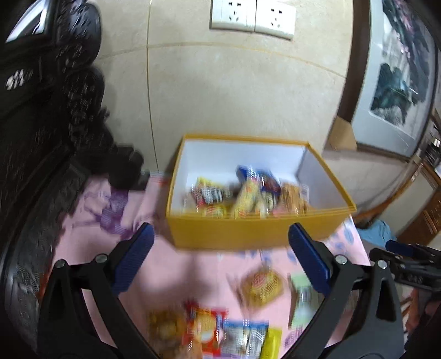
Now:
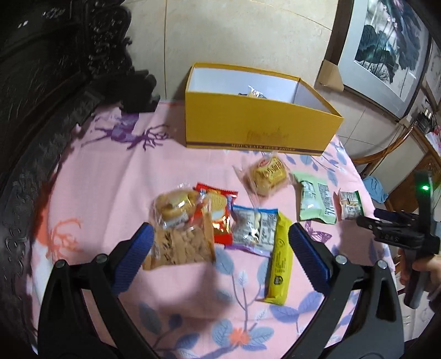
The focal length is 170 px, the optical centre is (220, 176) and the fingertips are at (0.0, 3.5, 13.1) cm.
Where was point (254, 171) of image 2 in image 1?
[247, 290]
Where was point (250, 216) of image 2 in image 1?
[239, 334]
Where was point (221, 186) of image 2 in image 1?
[212, 302]
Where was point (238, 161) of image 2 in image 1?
[232, 268]
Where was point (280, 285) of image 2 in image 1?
out of view
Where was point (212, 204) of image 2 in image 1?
[201, 326]
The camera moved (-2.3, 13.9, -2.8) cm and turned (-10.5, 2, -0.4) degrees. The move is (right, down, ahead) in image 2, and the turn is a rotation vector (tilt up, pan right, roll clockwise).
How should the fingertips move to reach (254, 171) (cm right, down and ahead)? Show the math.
In image 1: (247, 290)
Lens distortion: too large to triangulate
Estimated depth: about 27.1 cm
Right of the camera = (x - centre x) * depth / focal length = (254 - 220) * 27.1 / 170 = 5.4 cm
Down from the camera = (y - centre y) * depth / focal length = (171 - 176) * 27.1 / 170 = -0.8 cm
Offset = (right, down, depth) - fingertips = (5.4, -0.8, 27.1) - (0.0, 3.5, 13.1) = (5.4, -4.3, 14.0) cm
Would the fingertips close on that exact spot? no
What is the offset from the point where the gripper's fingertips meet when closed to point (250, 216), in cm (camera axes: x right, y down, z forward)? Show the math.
In image 1: (239, 334)
Lens distortion: too large to triangulate
Estimated depth: about 23.0 cm
Right of the camera: about 4.3 cm
Down from the camera: about 5.7 cm
Offset = (right, down, depth) - fingertips = (4.3, 5.7, 23.0) - (0.0, 3.5, 13.1) = (4.3, 2.2, 9.9) cm
Would the fingertips close on that exact spot? no
